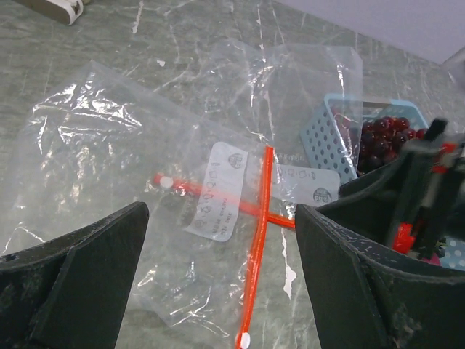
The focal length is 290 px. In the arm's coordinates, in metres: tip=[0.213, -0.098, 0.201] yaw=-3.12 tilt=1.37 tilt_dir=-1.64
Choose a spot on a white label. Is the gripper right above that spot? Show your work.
White label: at (216, 214)
Going straight down, the gripper lands at: (164, 270)
Offset right in the picture ≈ 0.056 m
Offset up in the picture ≈ 0.072 m
Picture right, in the arm's axes = (cos(yaw), sin(yaw)) = (cos(-3.12), sin(-3.12)) = (-1.000, -0.022)
Picture up, in the arm's axes = (-sin(yaw), cos(yaw)) = (0.022, -1.000)
Move = offset right · picture right + offset up · picture up = 0.056 · (-1.000, -0.022) + 0.072 · (0.022, -1.000) = (-0.054, -0.073) m
Goal = tip + move = (0.213, -0.098) + (-0.054, -0.073) = (0.159, -0.171) m
Distance to move = √((-0.054)² + (-0.073)²) = 0.091 m
Lined up (within 0.02 m)? 0.091 ≥ 0.02, so no
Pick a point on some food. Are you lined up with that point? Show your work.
Food: at (385, 134)
Going straight down, the gripper lands at: (164, 270)
Offset right in the picture ≈ 0.261 m
Offset up in the picture ≈ 0.181 m
Picture right, in the arm's axes = (cos(yaw), sin(yaw)) = (cos(-3.12), sin(-3.12)) = (-1.000, -0.022)
Picture up, in the arm's axes = (-sin(yaw), cos(yaw)) = (0.022, -1.000)
Move = offset right · picture right + offset up · picture up = 0.261 · (-1.000, -0.022) + 0.181 · (0.022, -1.000) = (-0.257, -0.187) m
Goal = tip + move = (0.213, -0.098) + (-0.257, -0.187) = (-0.044, -0.285) m
Distance to move = √((-0.257)² + (-0.187)²) = 0.318 m
Lined up (within 0.02 m)? 0.318 ≥ 0.02, so no
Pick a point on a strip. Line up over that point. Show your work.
Strip: at (265, 183)
Going straight down, the gripper lands at: (164, 270)
Offset right in the picture ≈ 0.124 m
Offset up in the picture ≈ 0.124 m
Picture right, in the arm's axes = (cos(yaw), sin(yaw)) = (cos(-3.12), sin(-3.12)) = (-1.000, -0.022)
Picture up, in the arm's axes = (-sin(yaw), cos(yaw)) = (0.022, -1.000)
Move = offset right · picture right + offset up · picture up = 0.124 · (-1.000, -0.022) + 0.124 · (0.022, -1.000) = (-0.121, -0.127) m
Goal = tip + move = (0.213, -0.098) + (-0.121, -0.127) = (0.092, -0.225) m
Distance to move = √((-0.121)² + (-0.127)²) = 0.175 m
Lined up to begin with (within 0.02 m)? 0.175 ≥ 0.02, so no
